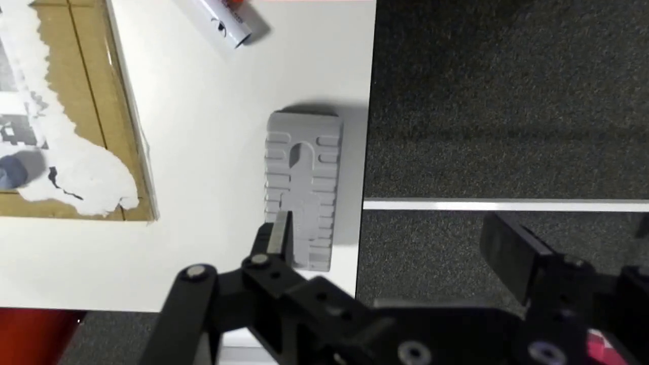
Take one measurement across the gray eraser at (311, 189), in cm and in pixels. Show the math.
Physical span ≈ 5.2 cm
Opposite edges: (265, 186), (337, 192)
Apparent span = √((337 − 265)² + (192 − 186)²) = 72 px
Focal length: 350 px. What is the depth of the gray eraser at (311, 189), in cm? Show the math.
Distance = focal length × physical span / apparent span = 350 × 5.2 / 72 = 25.3 cm
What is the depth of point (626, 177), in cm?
110.2
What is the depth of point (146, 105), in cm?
28.1
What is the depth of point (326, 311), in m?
0.085
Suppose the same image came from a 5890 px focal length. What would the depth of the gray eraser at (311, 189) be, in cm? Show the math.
Distance = focal length × physical span / apparent span = 5890 × 5.2 / 72 = 425.4 cm
